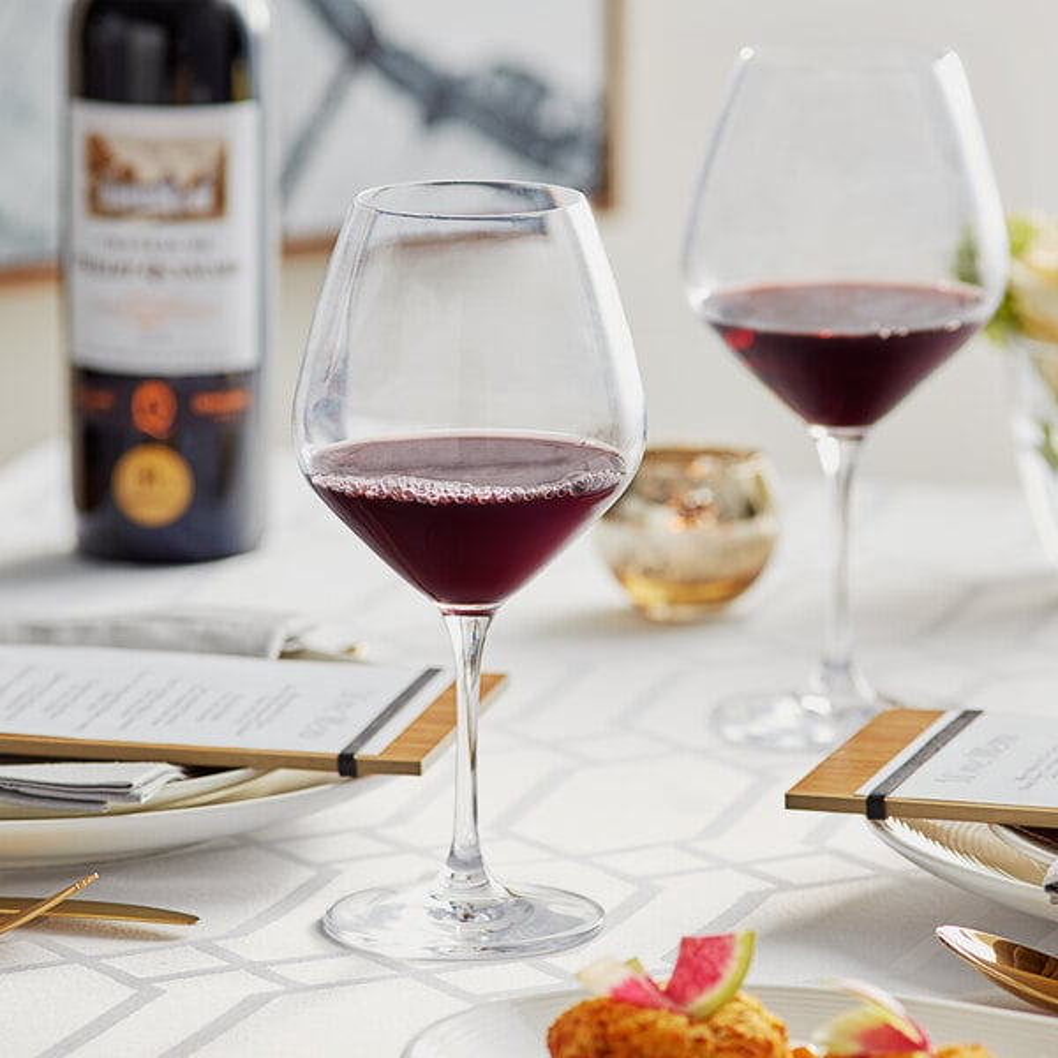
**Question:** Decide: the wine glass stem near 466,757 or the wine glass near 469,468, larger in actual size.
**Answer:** The wine glass

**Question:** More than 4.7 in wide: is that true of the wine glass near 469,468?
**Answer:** No

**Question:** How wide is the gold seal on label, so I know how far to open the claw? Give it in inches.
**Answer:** 1.3 in

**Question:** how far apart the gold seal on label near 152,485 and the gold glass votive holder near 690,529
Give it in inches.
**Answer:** 9.8 in

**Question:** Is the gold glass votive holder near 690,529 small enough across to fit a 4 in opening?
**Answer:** Yes

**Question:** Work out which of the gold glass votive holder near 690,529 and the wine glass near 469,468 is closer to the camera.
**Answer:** The wine glass

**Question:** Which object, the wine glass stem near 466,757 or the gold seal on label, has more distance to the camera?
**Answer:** The gold seal on label

